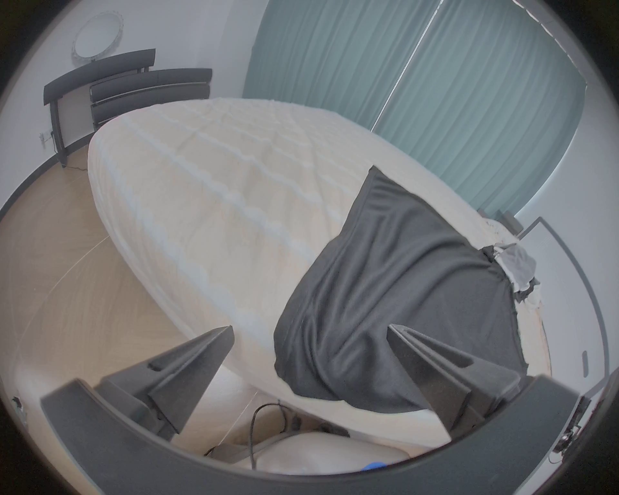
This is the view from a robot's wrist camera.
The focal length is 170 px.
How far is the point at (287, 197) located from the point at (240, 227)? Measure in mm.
72 mm
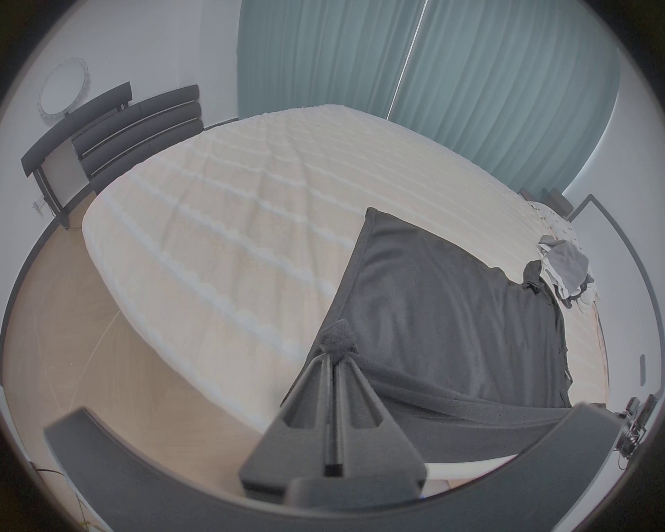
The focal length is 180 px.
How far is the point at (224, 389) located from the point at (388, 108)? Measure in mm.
1758 mm
